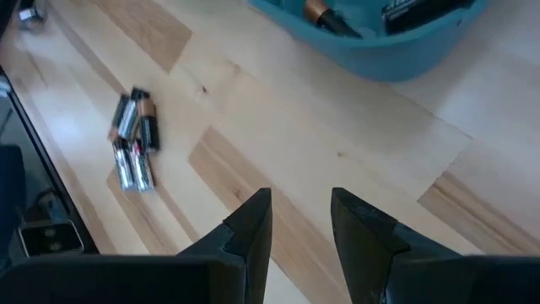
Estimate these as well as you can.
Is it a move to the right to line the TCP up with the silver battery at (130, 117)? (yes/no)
No.

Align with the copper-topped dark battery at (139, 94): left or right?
Left.

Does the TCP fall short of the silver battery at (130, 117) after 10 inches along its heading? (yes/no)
No.

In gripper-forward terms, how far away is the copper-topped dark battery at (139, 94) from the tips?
About 0.166 metres.

